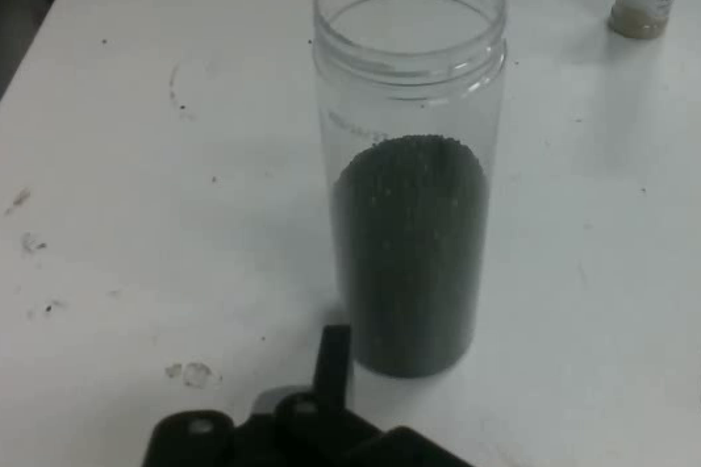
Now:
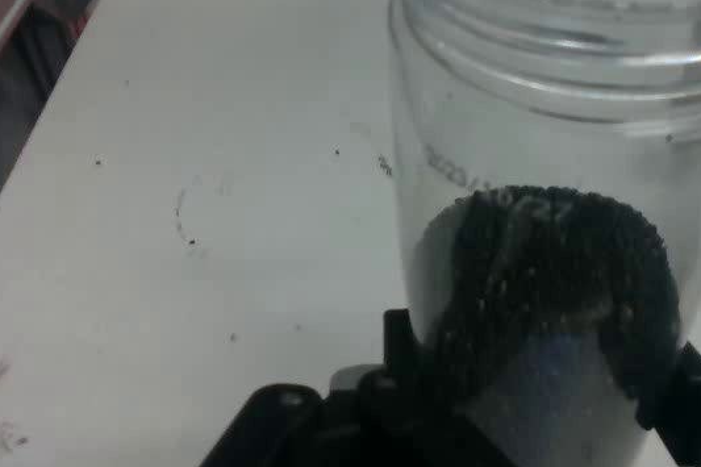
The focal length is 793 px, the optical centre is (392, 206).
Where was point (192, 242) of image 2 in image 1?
[183, 107]
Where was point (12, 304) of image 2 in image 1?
[32, 148]
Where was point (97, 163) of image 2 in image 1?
[104, 42]
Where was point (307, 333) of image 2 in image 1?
[273, 180]
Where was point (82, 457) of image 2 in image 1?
[89, 259]
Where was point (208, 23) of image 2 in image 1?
out of view
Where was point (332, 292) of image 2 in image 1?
[295, 151]
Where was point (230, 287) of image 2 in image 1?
[212, 144]
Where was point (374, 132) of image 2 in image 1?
hidden
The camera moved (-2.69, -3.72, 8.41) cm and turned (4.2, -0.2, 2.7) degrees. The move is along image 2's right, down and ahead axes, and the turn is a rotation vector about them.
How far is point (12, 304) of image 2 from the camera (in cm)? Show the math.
Same point in image 1: (32, 148)
Lens distortion: small
Corrected for the turn = (32, 148) rotated by (-4.2, 0.2, -2.7) degrees = (35, 223)
Parallax in y = 223 − 304 = -81 px
Pixels from centre = 223 − 206 = 17 px
Depth = (focal length × move down − pixels from centre × move ahead) / parallax = (793 × (-3.72) − 17 × 8.41) / (-81) = (-2949.96 − 142.97) / (-81) = -3092.93 / (-81) = 38.2 cm
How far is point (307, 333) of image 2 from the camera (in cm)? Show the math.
Same point in image 1: (273, 180)
Lens distortion: small
Corrected for the turn = (273, 180) rotated by (-4.2, 0.2, -2.7) degrees = (276, 244)
Parallax in y = 244 − 333 = -89 px
Pixels from centre = 244 − 206 = 38 px
Depth = (focal length × move down − pixels from centre × move ahead) / parallax = (793 × (-3.72) − 38 × 8.41) / (-89) = (-2949.96 − 319.58) / (-89) = -3269.54 / (-89) = 36.7 cm
